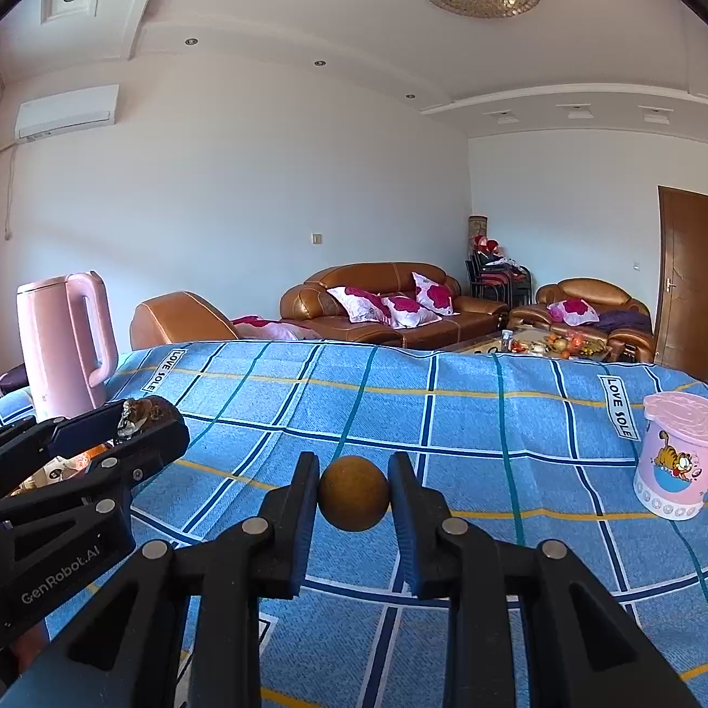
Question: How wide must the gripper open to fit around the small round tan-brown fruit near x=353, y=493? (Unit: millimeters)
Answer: 26

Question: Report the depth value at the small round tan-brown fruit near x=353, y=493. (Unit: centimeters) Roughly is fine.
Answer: 11

